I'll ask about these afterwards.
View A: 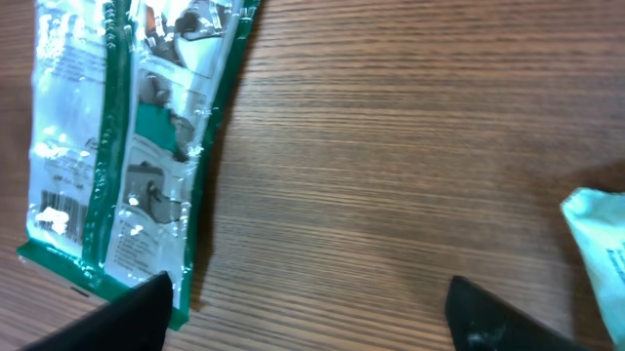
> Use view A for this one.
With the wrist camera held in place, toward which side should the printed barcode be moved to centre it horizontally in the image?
right
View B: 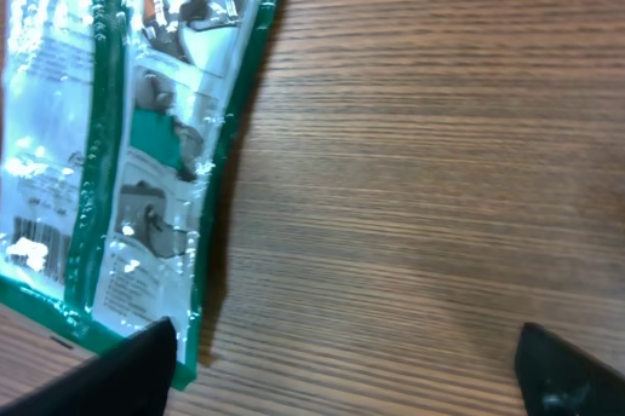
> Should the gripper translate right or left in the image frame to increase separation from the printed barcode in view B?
right
